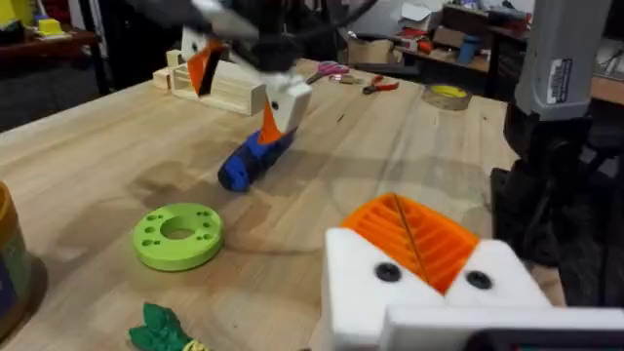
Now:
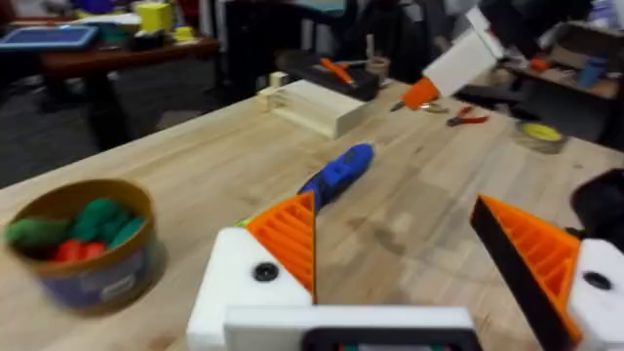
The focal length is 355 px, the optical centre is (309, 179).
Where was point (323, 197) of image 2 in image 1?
[250, 173]
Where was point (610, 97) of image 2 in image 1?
[485, 70]
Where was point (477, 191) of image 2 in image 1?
[406, 148]
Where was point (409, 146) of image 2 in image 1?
[330, 115]
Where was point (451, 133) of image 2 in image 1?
[368, 100]
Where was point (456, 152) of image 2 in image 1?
[378, 116]
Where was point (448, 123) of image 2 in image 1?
[364, 91]
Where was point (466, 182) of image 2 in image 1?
[394, 142]
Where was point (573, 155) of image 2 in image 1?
[479, 109]
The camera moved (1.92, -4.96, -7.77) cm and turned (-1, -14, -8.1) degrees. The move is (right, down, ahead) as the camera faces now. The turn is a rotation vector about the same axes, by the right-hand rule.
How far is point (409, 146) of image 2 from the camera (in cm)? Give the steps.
Same point in image 1: (330, 115)
Lens distortion: small
Without the rotation = (330, 115) rotated by (1, 14, 8.1) degrees = (430, 115)
Shift in y = 115 - 146 = -31 px
Pixels from centre = 115 - 179 = -64 px
Depth = (focal length * move down - pixels from centre * move ahead) / shift = (355 * (-4.96) - (-64) * (-7.77)) / (-31) = (-1760.8 - 497.28) / (-31) = -2258.08 / (-31) = 72.8 cm
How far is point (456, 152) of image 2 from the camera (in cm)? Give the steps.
Same point in image 1: (378, 116)
Lens distortion: small
Without the rotation = (378, 116) rotated by (1, 14, 8.1) degrees = (484, 122)
Shift in y = 122 - 152 = -30 px
Pixels from centre = 122 - 179 = -57 px
Depth = (focal length * move down - pixels from centre * move ahead) / shift = (355 * (-4.96) - (-57) * (-7.77)) / (-30) = (-1760.8 - 442.89) / (-30) = -2203.69 / (-30) = 73.5 cm
